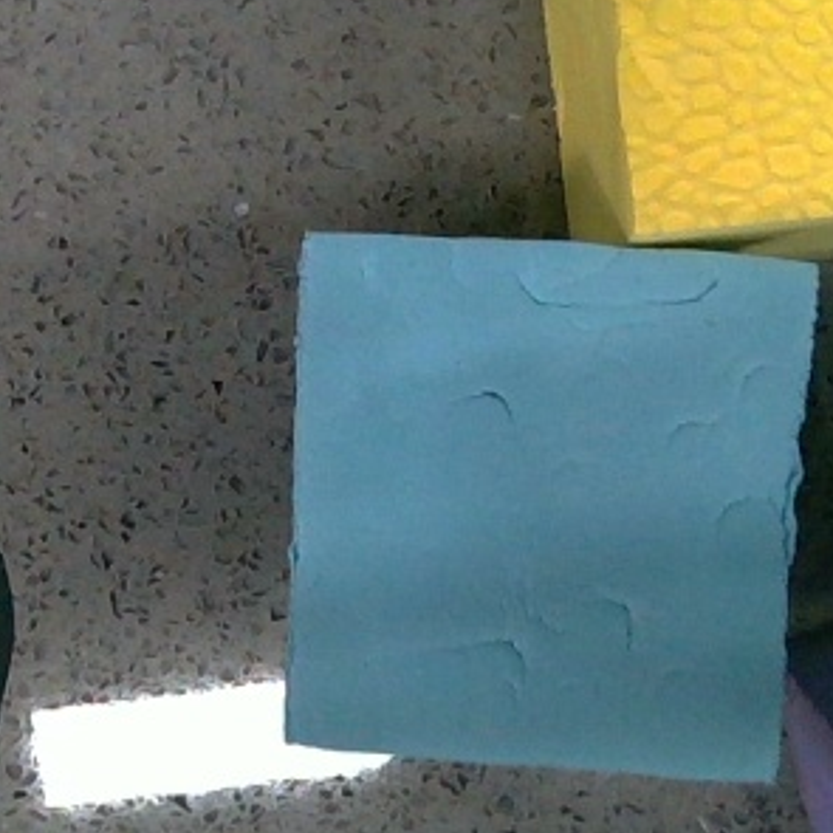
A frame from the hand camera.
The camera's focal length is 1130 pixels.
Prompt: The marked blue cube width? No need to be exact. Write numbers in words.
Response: Five centimetres

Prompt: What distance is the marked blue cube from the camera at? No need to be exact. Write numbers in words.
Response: Twelve centimetres

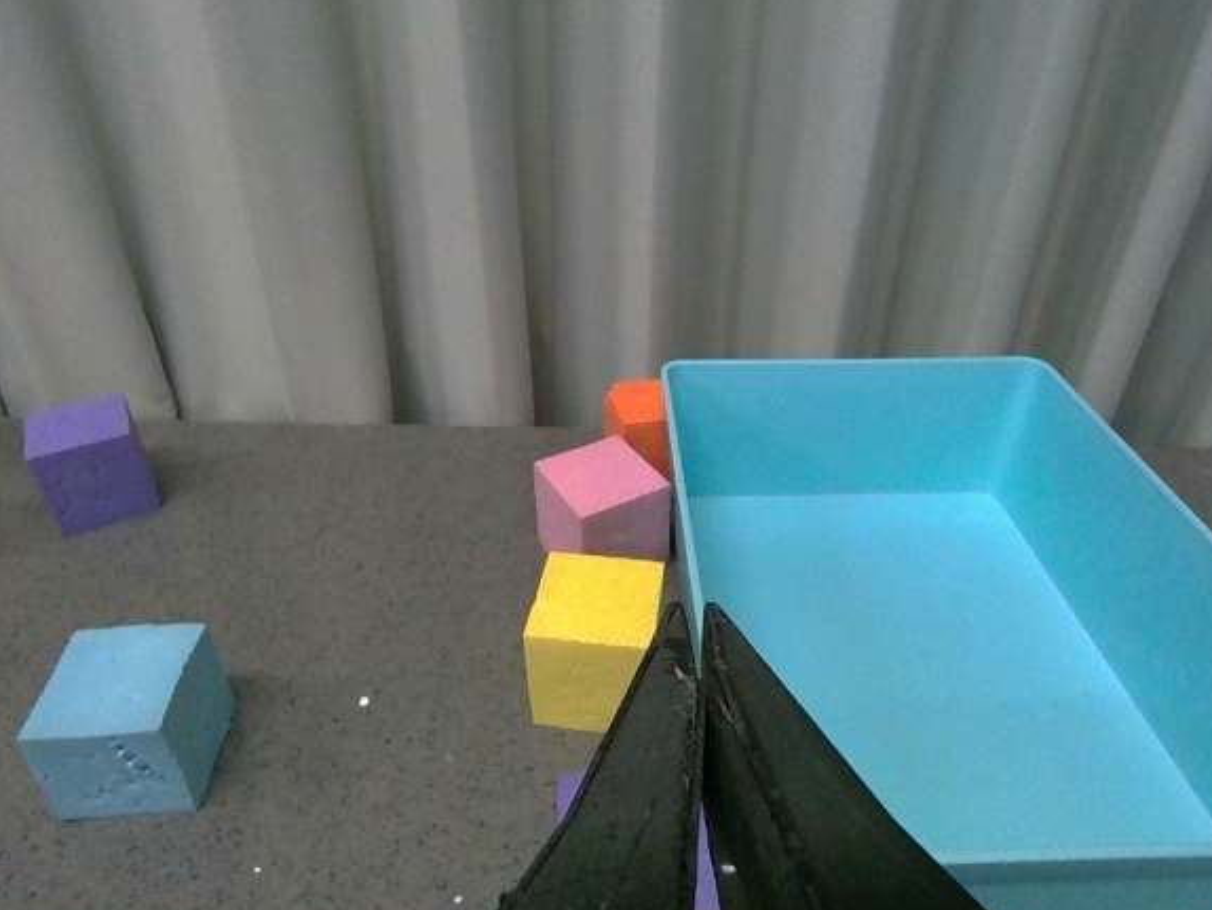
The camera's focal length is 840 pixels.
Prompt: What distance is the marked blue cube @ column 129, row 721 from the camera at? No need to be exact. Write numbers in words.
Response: Thirty-five centimetres

